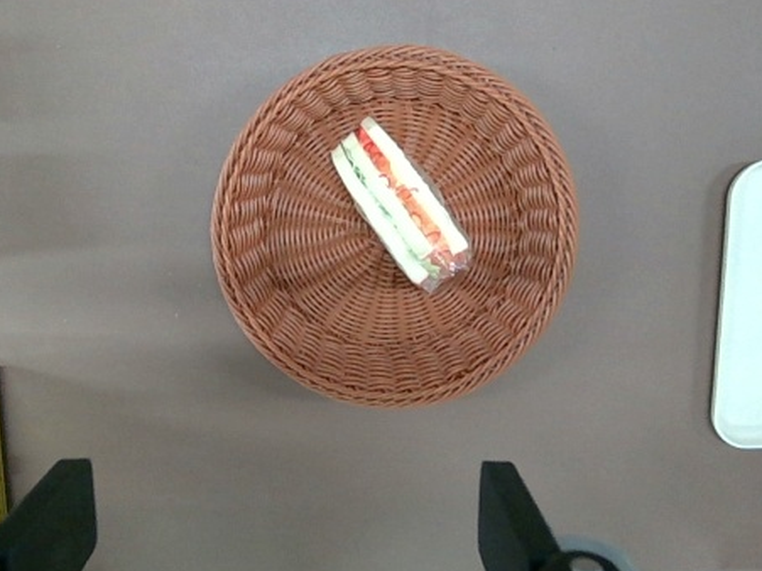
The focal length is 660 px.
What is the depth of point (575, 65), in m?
0.55
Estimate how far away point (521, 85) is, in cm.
55.8
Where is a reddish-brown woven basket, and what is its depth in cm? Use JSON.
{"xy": [315, 289], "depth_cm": 58.2}
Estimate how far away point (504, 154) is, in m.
0.55
